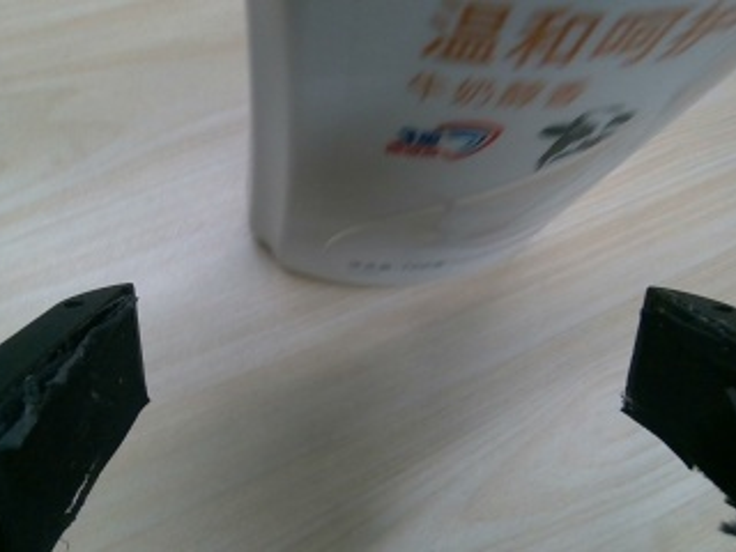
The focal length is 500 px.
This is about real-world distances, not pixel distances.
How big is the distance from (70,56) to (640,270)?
262 millimetres

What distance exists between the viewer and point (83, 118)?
20.2 cm

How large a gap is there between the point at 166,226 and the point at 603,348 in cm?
18.1

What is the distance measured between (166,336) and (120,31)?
0.143 m

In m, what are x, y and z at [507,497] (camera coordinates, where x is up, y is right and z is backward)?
(-0.080, 0.050, -0.183)

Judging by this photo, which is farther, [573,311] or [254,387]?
[573,311]

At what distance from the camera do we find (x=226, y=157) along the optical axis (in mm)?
207

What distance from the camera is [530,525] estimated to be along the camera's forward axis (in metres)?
0.181

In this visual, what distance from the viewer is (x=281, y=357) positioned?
0.186 metres

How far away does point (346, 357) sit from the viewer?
189 millimetres

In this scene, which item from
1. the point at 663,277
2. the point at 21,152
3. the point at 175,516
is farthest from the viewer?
the point at 663,277

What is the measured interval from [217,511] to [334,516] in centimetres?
4.0

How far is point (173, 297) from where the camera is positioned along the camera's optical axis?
18.6 centimetres

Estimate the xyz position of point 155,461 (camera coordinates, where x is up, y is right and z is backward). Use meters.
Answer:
(-0.064, -0.074, -0.168)

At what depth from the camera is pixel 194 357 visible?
181mm

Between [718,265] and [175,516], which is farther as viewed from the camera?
[718,265]

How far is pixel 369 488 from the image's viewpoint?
177 millimetres

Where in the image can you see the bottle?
(451, 127)
